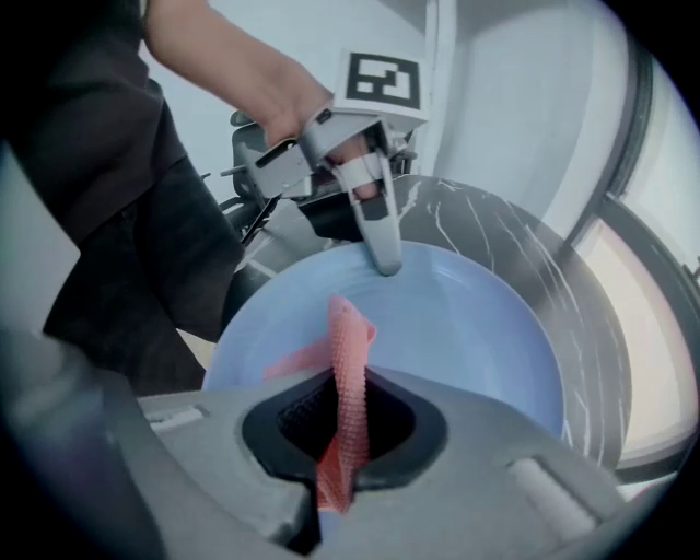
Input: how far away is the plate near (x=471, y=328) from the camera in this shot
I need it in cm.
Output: 12.5 centimetres
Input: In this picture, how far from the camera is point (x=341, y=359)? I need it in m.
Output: 0.086 metres
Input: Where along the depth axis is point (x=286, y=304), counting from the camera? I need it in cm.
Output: 13.0 centimetres
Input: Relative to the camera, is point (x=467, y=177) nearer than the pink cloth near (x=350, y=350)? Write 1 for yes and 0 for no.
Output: 0
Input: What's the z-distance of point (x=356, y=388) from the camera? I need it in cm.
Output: 7.8 centimetres
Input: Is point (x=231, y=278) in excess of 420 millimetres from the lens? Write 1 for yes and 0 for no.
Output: 0
